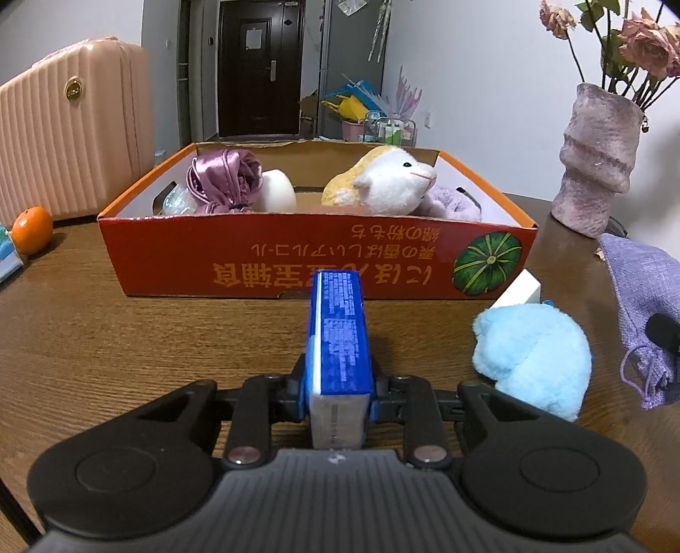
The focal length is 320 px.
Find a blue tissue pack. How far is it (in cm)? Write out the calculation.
Location: (338, 377)
Opposite edges: (306, 359), (370, 359)
Size in the image = 370 - 306 = 64 px
Actual size ≈ 2.4 cm
Depth = focal length * actual size / size in the image = 320 * 2.4 / 64 = 12.0 cm
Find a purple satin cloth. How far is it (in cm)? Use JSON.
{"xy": [225, 179], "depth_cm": 22.8}
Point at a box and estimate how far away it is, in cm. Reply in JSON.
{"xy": [228, 254], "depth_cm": 20.0}
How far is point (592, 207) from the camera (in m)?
0.370
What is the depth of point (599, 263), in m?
0.326
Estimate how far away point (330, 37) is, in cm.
211.0
